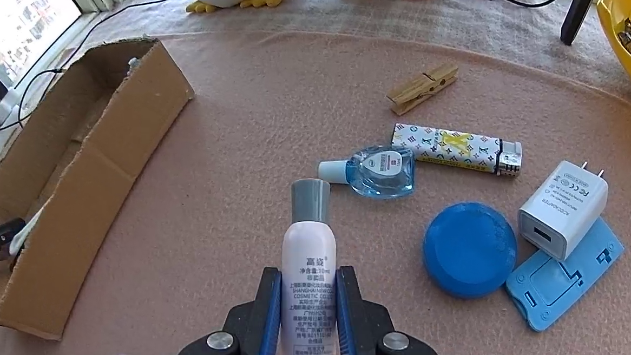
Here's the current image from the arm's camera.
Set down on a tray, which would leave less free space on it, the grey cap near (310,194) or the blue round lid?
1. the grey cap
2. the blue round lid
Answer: 2
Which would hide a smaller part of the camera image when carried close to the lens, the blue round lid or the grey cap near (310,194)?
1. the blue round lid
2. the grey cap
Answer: 2
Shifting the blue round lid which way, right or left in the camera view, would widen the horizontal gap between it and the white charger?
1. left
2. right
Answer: 1
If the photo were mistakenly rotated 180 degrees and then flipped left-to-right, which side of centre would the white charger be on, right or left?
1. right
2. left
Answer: 1
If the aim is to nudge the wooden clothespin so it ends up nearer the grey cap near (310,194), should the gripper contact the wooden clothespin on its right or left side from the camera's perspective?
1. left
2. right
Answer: 2
